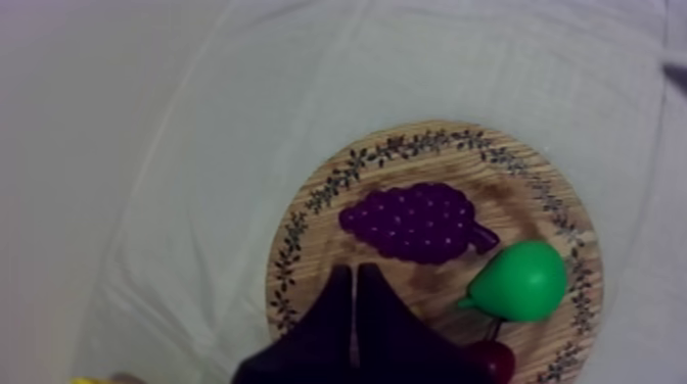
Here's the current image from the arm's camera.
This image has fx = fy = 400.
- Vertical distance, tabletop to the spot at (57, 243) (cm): 8.2
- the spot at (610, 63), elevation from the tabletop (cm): 0.0
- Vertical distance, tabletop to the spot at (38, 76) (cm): 19.0
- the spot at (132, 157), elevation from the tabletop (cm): 1.7
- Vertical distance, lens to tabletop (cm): 37.2
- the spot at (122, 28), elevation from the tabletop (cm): 12.1
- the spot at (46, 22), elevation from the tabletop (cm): 21.1
